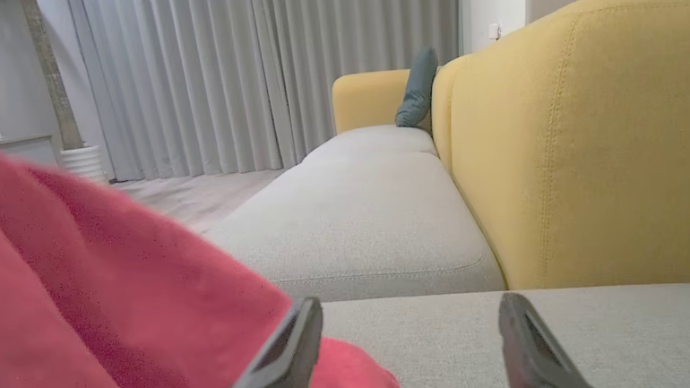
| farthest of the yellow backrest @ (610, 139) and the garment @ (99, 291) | the yellow backrest |
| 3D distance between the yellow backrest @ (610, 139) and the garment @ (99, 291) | 0.515 m |
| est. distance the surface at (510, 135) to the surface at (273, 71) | 3.469 m |
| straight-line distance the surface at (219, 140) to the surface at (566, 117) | 3.789 m |
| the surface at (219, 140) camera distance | 4.051 m |
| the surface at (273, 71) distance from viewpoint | 3.893 m |
